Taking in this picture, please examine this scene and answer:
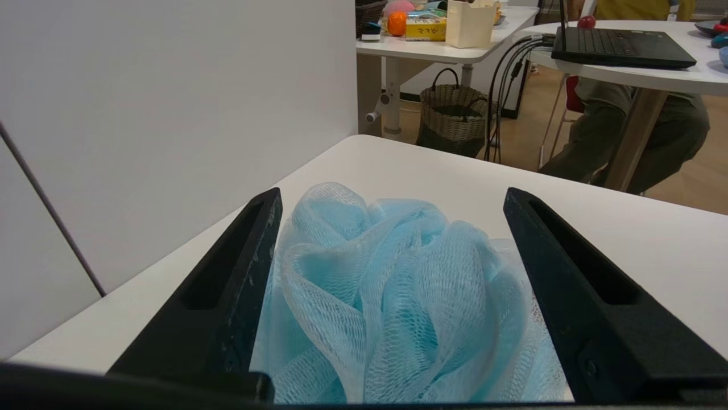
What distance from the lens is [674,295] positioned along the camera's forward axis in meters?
0.308

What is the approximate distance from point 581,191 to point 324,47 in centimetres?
38.3

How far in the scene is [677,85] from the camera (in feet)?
2.682

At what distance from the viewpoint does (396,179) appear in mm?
478

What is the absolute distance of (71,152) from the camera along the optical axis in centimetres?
27.2

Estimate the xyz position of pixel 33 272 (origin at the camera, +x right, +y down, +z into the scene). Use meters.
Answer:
(-0.242, 0.052, 0.269)

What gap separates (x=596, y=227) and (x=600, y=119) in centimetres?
171.3

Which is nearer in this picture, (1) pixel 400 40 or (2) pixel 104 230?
(2) pixel 104 230

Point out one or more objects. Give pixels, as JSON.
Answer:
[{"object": "pouf", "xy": [392, 296]}]

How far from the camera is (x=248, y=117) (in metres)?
0.412

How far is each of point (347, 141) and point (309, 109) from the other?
0.097 metres

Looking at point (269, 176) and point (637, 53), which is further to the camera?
point (637, 53)

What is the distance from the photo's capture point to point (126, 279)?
334 mm

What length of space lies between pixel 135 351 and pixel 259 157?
39.0 centimetres

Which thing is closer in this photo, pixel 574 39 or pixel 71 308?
pixel 71 308

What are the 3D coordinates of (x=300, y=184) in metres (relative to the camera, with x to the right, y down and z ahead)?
(-0.077, -0.022, 0.472)

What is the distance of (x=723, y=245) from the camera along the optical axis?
35.7 cm

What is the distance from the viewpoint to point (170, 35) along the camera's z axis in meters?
0.316
